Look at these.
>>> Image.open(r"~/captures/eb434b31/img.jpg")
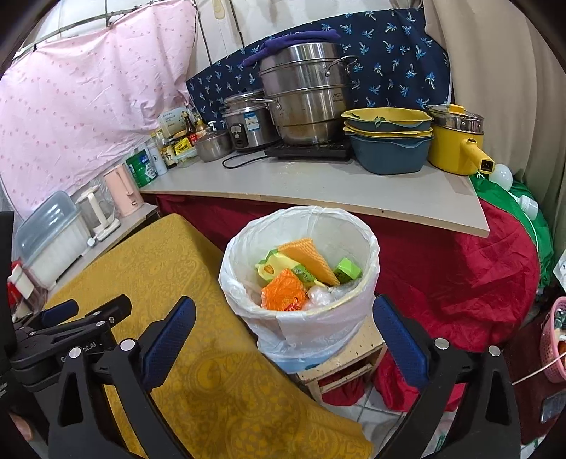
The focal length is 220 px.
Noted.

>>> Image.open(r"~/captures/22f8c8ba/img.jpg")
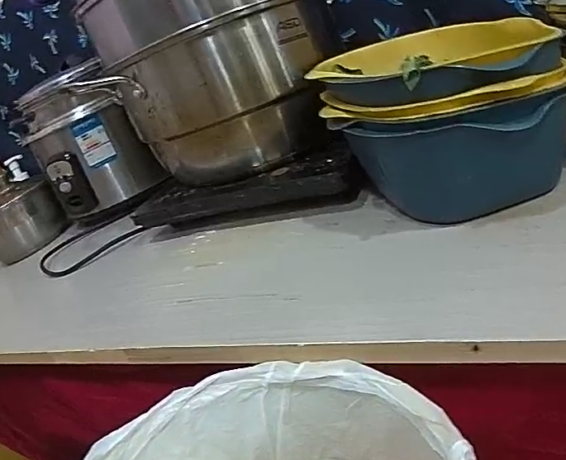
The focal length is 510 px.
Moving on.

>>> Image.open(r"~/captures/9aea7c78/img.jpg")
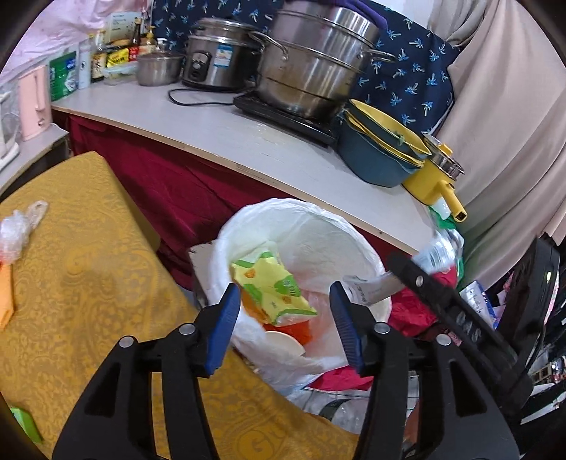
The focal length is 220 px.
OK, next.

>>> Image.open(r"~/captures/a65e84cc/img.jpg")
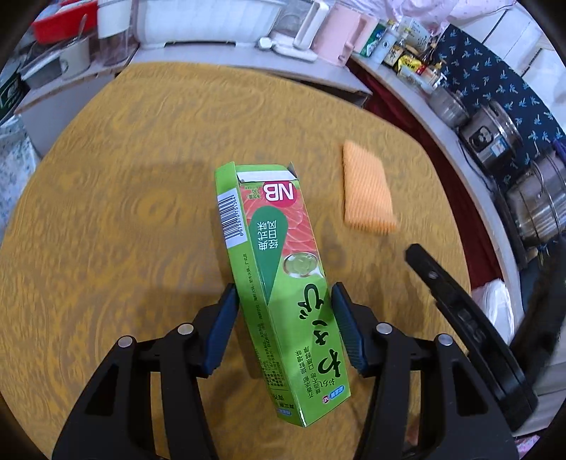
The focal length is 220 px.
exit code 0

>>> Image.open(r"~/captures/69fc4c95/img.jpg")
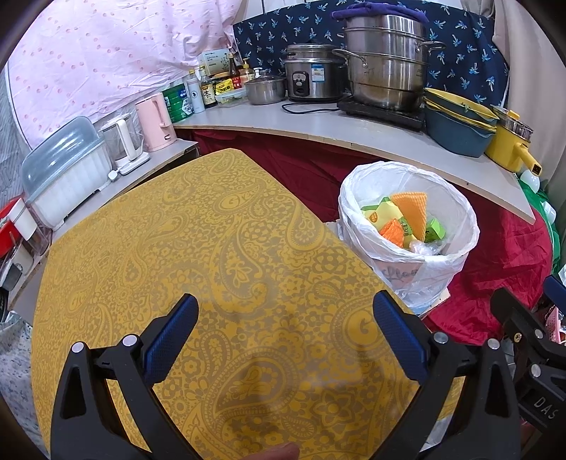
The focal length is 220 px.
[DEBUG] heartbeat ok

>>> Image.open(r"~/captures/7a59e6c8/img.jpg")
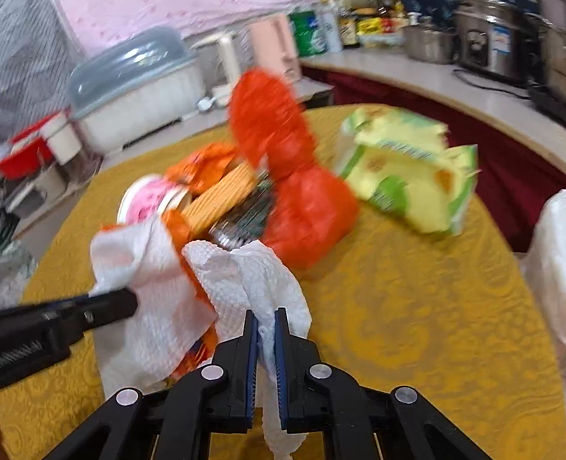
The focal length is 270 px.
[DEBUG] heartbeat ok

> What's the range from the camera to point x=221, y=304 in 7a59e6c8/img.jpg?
Looks like 0.131m.
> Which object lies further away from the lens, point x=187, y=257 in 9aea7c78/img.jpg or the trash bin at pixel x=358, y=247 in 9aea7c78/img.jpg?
It's point x=187, y=257 in 9aea7c78/img.jpg.
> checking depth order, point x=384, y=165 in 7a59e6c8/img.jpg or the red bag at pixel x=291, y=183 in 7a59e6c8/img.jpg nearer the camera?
The red bag at pixel x=291, y=183 in 7a59e6c8/img.jpg is nearer the lens.
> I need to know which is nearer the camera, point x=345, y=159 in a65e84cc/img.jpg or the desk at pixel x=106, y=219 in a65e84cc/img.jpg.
The desk at pixel x=106, y=219 in a65e84cc/img.jpg is closer to the camera.
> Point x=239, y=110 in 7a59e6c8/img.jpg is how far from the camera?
Roughly 0.190m from the viewpoint.
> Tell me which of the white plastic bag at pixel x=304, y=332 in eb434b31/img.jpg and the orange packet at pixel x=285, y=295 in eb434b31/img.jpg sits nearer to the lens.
Pretty sure it's the white plastic bag.
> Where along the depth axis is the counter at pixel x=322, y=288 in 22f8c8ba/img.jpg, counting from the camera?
The depth is 0.386m.
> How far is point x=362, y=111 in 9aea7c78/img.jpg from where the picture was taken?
Roughly 0.386m.
